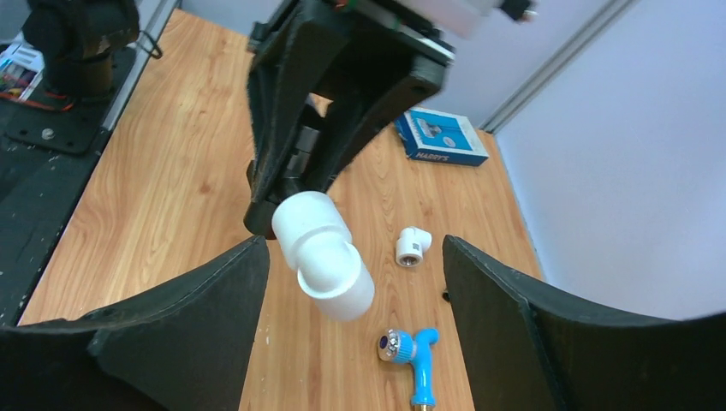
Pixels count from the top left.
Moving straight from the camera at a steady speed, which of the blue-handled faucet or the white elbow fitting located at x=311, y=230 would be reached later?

The blue-handled faucet

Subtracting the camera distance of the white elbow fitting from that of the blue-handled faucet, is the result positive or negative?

Positive

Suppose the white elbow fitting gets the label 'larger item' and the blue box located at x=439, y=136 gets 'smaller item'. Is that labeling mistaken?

Yes

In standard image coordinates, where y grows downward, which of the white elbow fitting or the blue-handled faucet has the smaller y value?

The white elbow fitting

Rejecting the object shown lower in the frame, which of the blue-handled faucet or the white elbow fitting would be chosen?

The white elbow fitting

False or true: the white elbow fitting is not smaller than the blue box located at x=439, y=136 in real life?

False

